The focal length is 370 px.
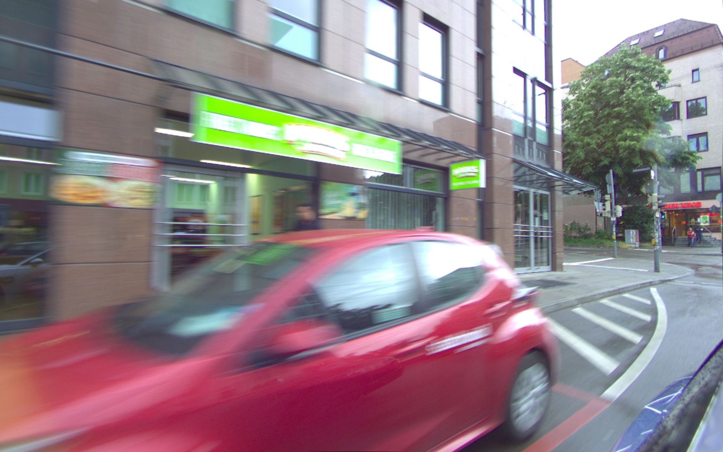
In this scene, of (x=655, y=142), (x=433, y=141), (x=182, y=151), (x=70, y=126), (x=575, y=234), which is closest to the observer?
(x=70, y=126)

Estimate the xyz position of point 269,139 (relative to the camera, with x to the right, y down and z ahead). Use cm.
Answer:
(-124, -112, 530)

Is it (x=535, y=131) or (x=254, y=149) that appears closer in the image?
(x=254, y=149)

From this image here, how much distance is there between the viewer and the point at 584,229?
3311 cm

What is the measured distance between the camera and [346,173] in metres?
6.89

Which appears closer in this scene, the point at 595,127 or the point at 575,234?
the point at 595,127

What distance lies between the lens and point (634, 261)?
17.2 metres

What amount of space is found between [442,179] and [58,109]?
7.24m

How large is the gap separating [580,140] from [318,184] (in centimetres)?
2925

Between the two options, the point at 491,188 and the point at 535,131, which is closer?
the point at 491,188

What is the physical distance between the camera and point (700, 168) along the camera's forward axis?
113ft

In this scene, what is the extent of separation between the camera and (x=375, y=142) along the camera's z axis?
21.3 feet

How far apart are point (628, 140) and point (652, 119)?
5333 millimetres

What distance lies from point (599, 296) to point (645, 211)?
2931 cm

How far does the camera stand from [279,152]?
17.7 feet

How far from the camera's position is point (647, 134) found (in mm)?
26586

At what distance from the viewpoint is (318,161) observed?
5.88m

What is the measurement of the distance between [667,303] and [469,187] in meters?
4.55

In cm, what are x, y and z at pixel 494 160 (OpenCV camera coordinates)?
(368, -158, 998)

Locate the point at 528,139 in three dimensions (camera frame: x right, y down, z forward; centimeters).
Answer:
(521, -241, 1134)

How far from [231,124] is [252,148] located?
1.29 feet

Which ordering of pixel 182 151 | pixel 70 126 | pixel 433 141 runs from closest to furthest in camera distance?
pixel 70 126 → pixel 433 141 → pixel 182 151

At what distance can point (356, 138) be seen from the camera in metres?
6.25
